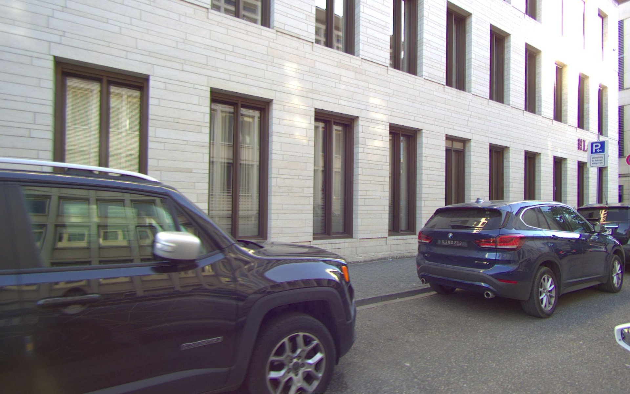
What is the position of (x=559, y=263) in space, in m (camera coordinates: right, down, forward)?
(3.59, 0.91, 4.78)

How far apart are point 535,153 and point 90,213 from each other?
1574 centimetres

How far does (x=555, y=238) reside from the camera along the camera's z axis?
4.66 m

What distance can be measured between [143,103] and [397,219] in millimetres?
6938

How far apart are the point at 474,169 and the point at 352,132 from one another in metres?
5.17

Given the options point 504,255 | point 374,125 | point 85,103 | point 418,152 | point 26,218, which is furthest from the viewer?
point 418,152

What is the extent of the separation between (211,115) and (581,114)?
1810 cm

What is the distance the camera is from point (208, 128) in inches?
271

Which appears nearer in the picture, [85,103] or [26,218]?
[26,218]

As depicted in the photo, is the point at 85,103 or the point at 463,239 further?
the point at 85,103

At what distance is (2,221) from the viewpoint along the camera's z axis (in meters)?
1.58

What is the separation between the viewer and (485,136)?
1134 centimetres

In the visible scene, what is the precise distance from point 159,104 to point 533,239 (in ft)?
21.0

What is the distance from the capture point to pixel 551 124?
46.0ft

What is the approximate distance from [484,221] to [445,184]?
650 centimetres

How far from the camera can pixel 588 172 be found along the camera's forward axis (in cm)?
1618

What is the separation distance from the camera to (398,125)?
30.8 ft

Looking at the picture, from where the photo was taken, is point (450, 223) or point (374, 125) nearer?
point (450, 223)

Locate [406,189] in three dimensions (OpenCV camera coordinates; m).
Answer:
(2.71, -0.28, 9.79)

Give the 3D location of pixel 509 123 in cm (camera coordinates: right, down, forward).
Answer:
(728, -274, 1222)

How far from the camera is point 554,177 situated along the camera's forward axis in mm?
14883

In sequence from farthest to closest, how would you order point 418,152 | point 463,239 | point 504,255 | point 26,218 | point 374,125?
point 418,152
point 374,125
point 463,239
point 504,255
point 26,218

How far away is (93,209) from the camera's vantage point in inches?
69.9
